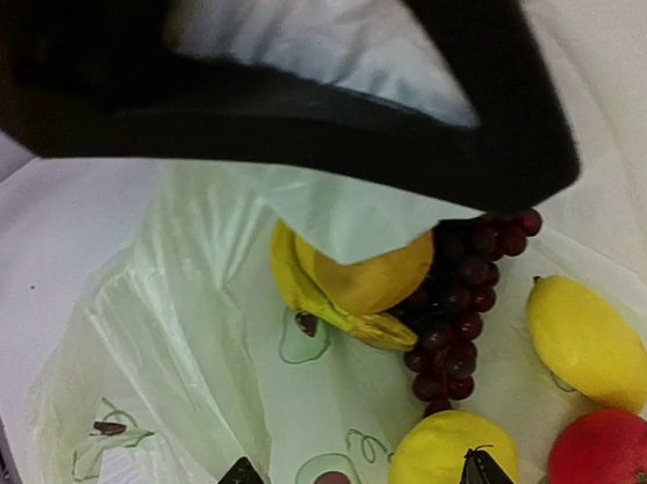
**Question:** left or right: which way does the red apple go to reach the banana?
**Answer:** left

**Question:** Would the gripper's fingertips pass the red apple on a forward move of 0.024 m? Reply YES or NO.
**Answer:** NO

**Question:** what move in the camera's directions, left/right, up/down and forward/back, gets the banana near (303, 290) to where the yellow lemon near (431, 472) is? [m]
**Answer:** right: 0.068 / down: 0.086 / back: 0.059

